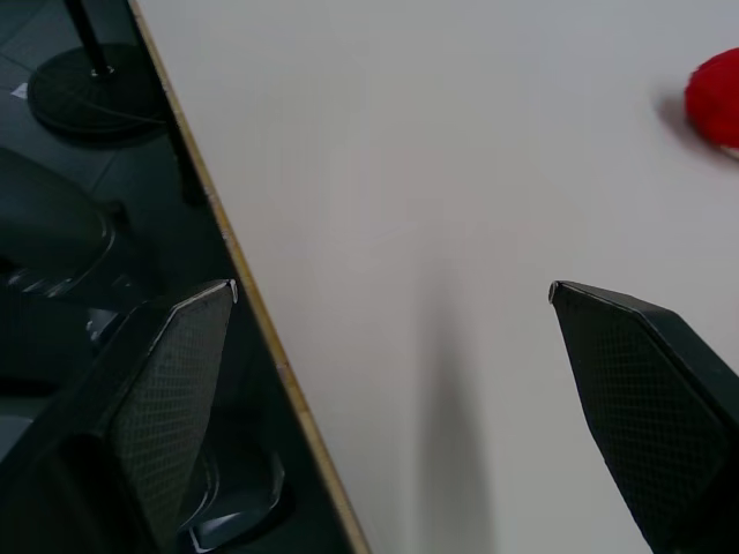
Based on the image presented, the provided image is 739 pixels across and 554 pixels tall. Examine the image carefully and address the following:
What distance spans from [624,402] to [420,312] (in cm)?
8.7

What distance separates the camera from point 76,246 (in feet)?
1.305

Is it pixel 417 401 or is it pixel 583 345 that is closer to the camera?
pixel 583 345

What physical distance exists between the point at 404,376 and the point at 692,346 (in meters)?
0.090

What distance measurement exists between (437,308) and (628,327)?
0.087 metres

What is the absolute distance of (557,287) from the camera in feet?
0.334

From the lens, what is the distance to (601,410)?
8.0 cm

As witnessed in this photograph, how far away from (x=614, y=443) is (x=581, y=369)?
0.016 m

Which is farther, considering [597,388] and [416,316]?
[416,316]

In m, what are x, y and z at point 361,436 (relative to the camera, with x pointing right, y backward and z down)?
(-0.001, -0.135, 0.048)

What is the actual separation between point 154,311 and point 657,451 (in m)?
0.078

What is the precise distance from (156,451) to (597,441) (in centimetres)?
7.3

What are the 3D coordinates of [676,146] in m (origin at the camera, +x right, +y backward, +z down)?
(0.146, -0.213, -0.060)

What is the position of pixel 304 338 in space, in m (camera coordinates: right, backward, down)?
(-0.020, -0.150, 0.021)

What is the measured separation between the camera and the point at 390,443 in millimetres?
134

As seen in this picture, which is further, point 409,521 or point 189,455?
point 409,521

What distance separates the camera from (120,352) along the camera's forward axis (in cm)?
6.4

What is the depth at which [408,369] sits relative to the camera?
0.479ft

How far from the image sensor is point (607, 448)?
0.077m

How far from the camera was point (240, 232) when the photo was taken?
0.172 metres

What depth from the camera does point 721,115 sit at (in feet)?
0.605
